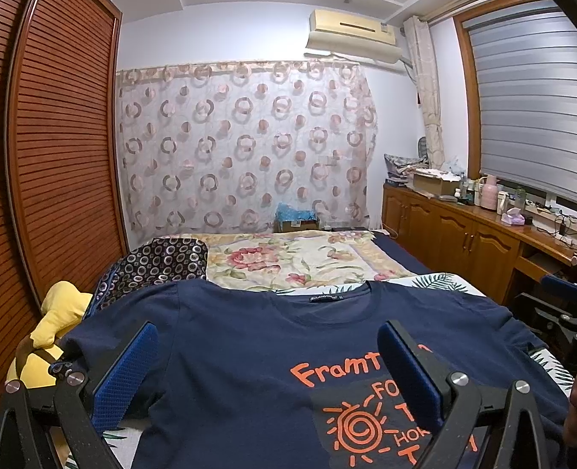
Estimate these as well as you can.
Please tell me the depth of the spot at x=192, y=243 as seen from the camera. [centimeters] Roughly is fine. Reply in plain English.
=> The range from the camera to the spot at x=192, y=243 is 43 cm.
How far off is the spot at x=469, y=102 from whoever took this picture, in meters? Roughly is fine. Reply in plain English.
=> The spot at x=469, y=102 appears at a camera distance of 1.56 m.
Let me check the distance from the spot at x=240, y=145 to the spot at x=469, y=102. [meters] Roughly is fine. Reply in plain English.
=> The segment joining the spot at x=240, y=145 and the spot at x=469, y=102 has a length of 1.95 m.
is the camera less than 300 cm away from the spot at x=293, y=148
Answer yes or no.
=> yes
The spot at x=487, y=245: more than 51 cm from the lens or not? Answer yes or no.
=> yes
